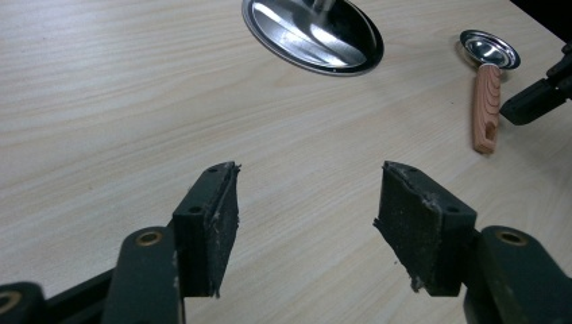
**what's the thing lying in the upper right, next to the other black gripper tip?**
small metal scoop with a wooden handle

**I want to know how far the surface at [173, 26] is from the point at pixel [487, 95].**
about 305 millimetres

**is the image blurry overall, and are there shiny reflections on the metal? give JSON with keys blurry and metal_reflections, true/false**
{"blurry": false, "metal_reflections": true}

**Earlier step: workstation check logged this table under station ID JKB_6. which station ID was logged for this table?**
JKB_6

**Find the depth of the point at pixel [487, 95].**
about 296 millimetres

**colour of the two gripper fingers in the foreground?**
black

